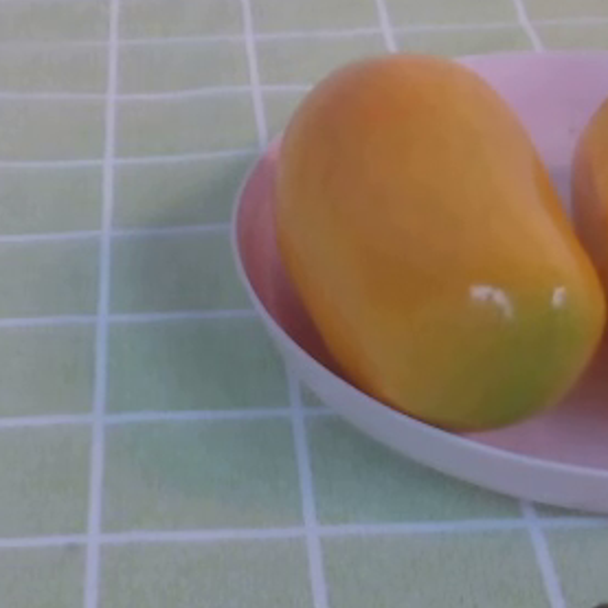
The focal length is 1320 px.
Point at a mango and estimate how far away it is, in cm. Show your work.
Position in the image: (440, 273)
Edges: (305, 307), (551, 184)
Size in pixels = √((551 - 305)² + (307 - 184)²) = 275 px
Physical size ≈ 6.0 cm
Depth = focal length × physical size / size in pixels = 1320 × 6.0 / 275 = 28.8 cm
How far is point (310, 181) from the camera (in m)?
0.308
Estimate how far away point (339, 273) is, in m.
0.293
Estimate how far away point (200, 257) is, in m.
0.369
